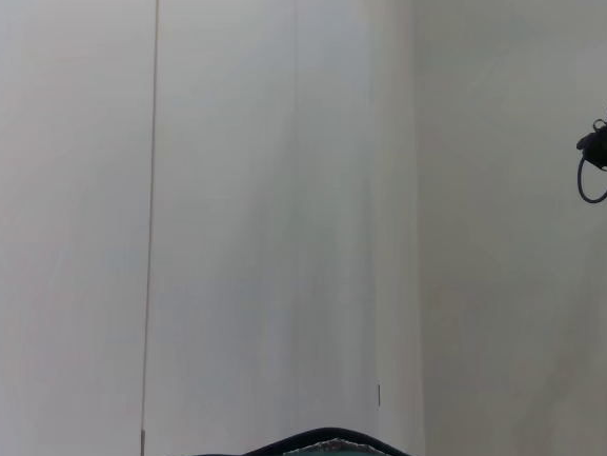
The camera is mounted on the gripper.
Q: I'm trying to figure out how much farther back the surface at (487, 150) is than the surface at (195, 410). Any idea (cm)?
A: 91.7 centimetres
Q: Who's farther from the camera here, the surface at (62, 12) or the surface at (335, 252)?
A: The surface at (335, 252)
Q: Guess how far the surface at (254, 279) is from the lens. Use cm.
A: 84.5 centimetres
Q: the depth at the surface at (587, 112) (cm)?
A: 152.8 centimetres
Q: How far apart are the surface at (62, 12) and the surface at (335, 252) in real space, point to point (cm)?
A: 64.6 centimetres
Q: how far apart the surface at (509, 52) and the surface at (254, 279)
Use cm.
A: 111.3 centimetres
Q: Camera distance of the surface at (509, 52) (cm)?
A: 163.9 centimetres
